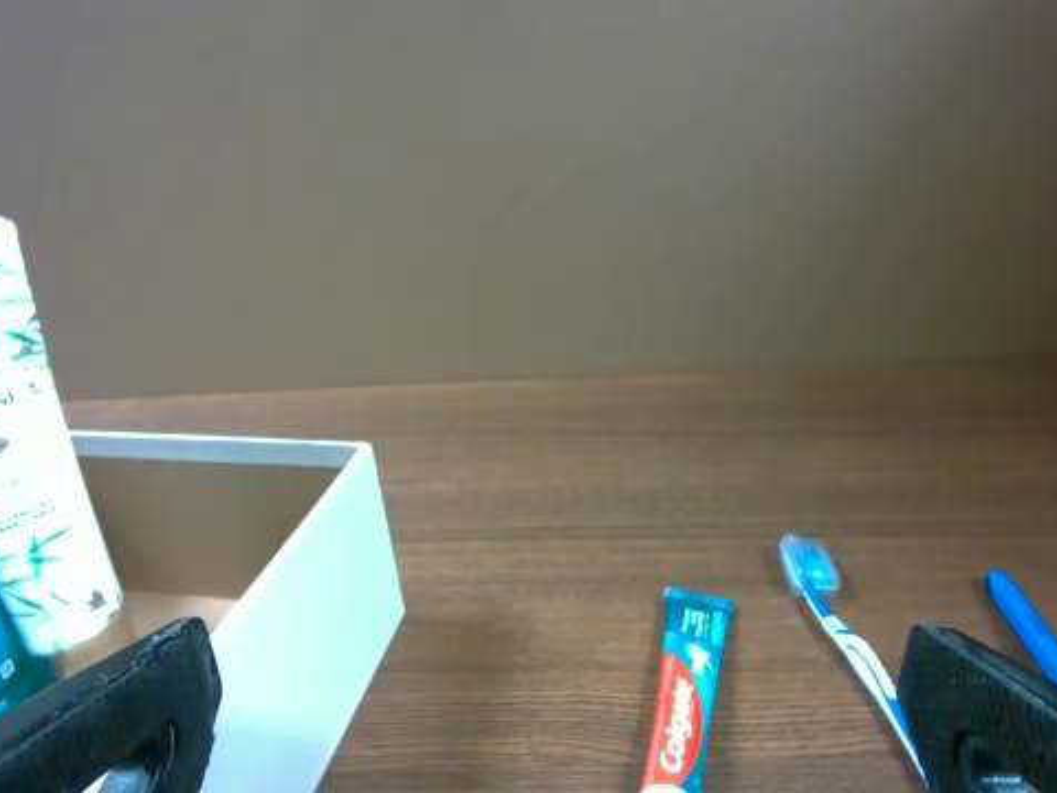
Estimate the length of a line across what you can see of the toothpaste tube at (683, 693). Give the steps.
Physical span ≈ 2.4 cm
Edge pixels: (658, 690), (715, 697)
Apparent span = sqrt((715 - 658)^2 + (697 - 690)^2) = 57 px
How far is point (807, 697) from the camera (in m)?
0.312
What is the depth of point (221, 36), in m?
0.502
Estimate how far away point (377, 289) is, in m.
0.594
